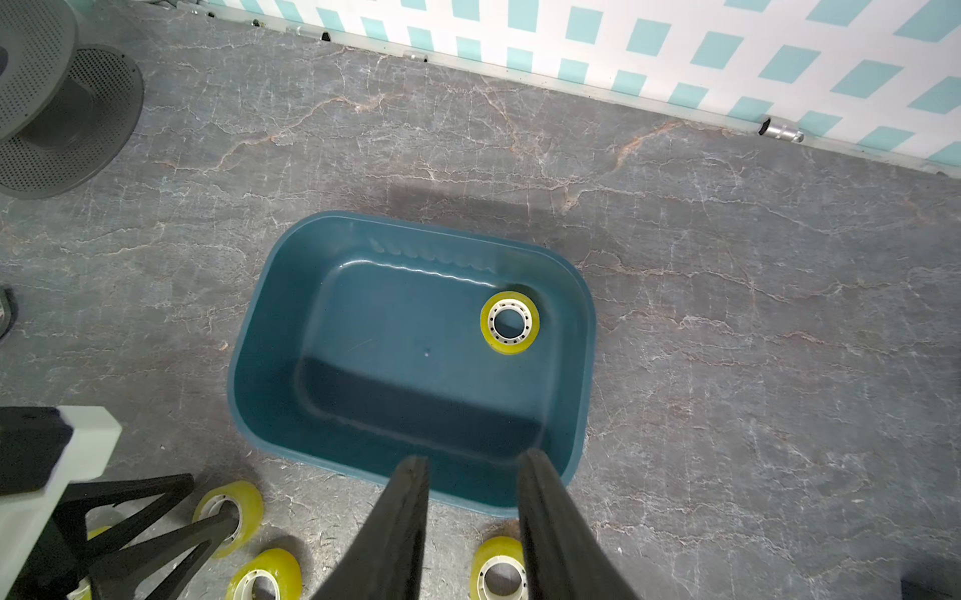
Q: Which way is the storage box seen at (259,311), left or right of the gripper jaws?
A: For the storage box seen at (259,311), it's left.
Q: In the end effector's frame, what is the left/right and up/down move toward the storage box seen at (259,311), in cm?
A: It's 16.4 cm to the left and 3.8 cm down.
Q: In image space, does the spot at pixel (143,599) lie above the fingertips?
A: No.
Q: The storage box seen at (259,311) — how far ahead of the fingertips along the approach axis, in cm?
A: 15.8 cm from the fingertips.
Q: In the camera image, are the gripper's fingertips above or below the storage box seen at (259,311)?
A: The gripper's fingertips appear below the storage box seen at (259,311) in the camera image.
